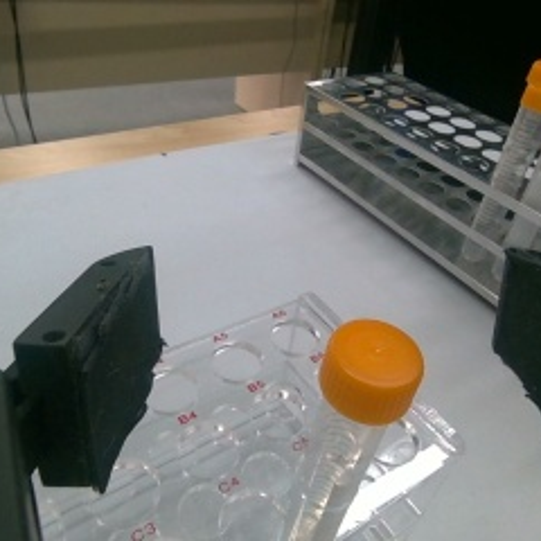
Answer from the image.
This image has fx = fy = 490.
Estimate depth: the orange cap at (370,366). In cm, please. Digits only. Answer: 10.0
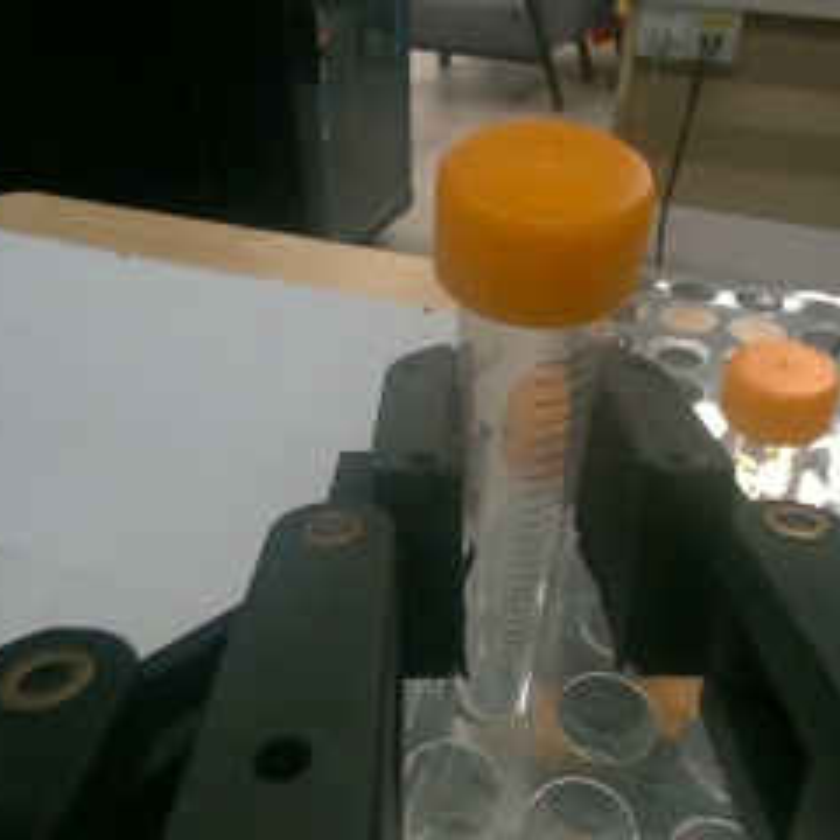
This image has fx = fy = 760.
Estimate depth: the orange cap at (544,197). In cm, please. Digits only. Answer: 6.3
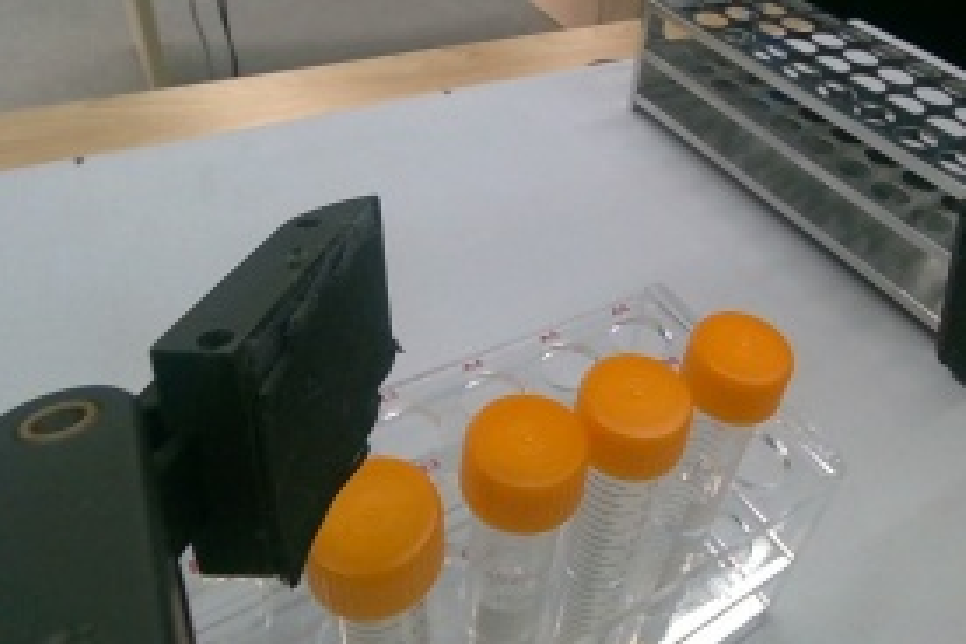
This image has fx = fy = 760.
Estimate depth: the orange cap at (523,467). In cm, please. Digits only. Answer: 12.0
